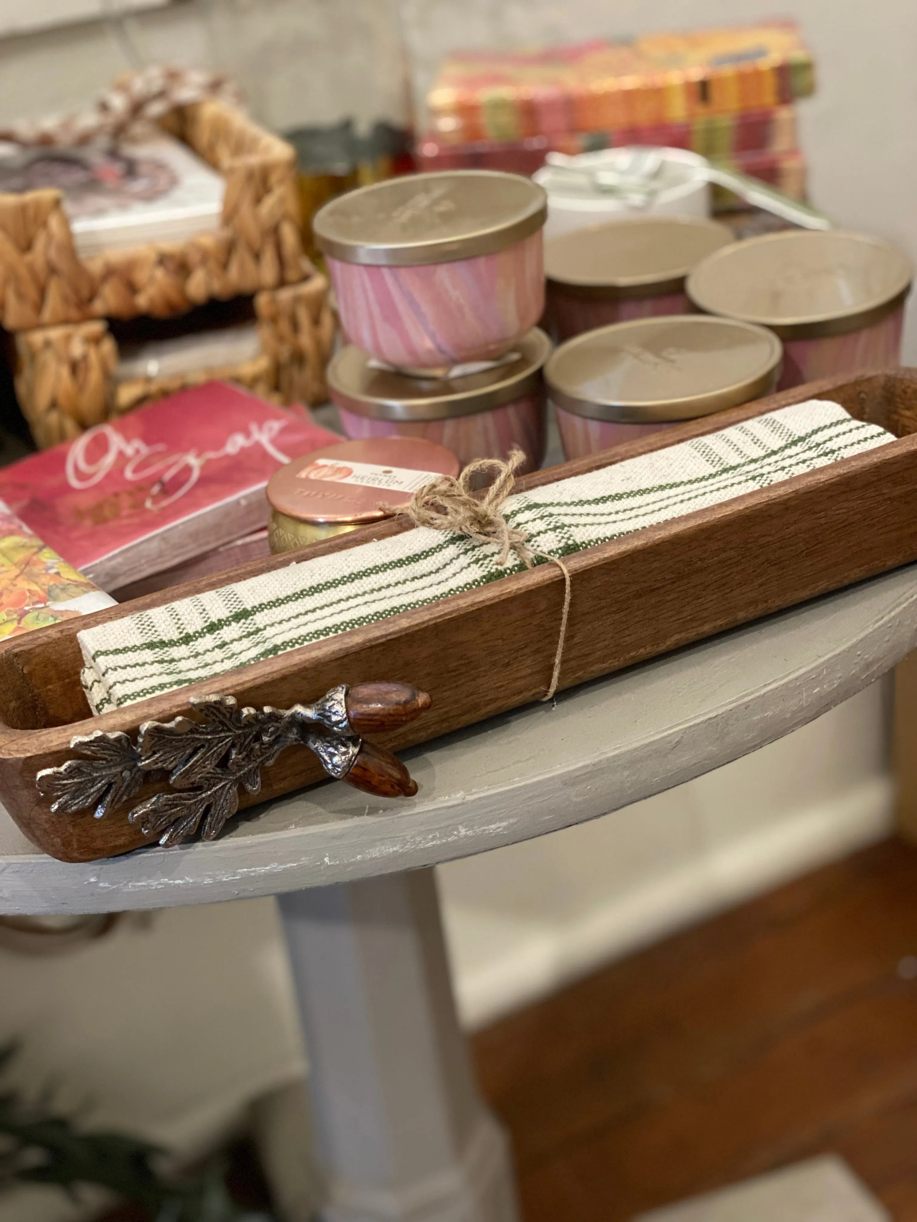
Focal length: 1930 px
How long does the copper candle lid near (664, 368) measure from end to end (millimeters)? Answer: 111 millimeters
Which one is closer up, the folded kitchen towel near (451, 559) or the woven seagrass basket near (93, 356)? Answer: The folded kitchen towel
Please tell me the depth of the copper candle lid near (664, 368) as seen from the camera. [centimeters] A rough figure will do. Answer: 90 centimeters
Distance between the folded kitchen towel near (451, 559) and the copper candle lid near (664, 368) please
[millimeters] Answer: 172 millimeters
